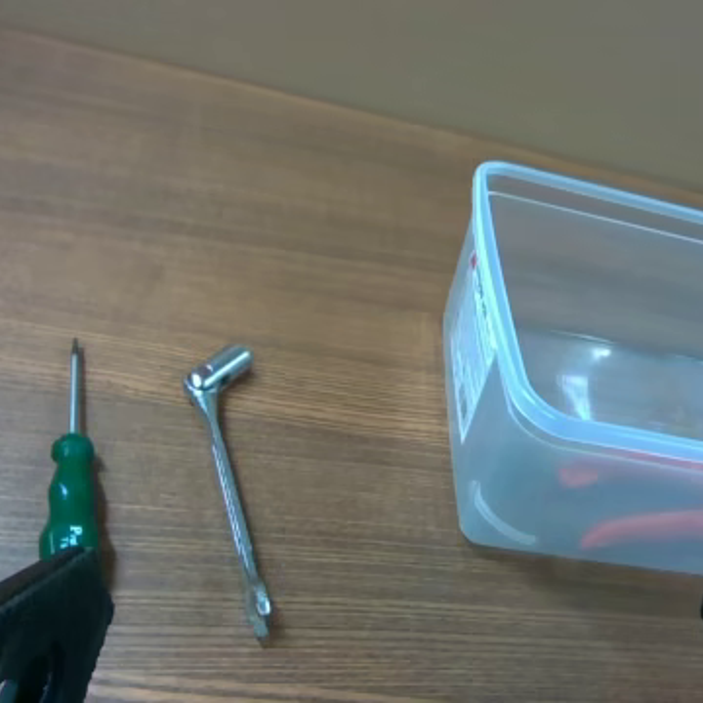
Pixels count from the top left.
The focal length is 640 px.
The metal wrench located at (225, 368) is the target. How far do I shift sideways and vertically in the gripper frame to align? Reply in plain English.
The alignment correction needed for the metal wrench located at (225, 368) in the gripper's frame is 8.8 centimetres left and 6.7 centimetres down.
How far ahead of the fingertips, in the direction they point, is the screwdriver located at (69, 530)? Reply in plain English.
Ignoring sideways offset, the screwdriver located at (69, 530) is ahead of the fingertips along the tool axis by 10.0 centimetres.
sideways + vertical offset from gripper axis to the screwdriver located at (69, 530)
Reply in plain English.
In the end effector's frame, pointing the fingers straight at the screwdriver located at (69, 530) calls for a shift of 11.9 centimetres left and 8.1 centimetres down.
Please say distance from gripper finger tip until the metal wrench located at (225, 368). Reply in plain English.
The metal wrench located at (225, 368) sits 22.6 centimetres from the gripper's fingertips.
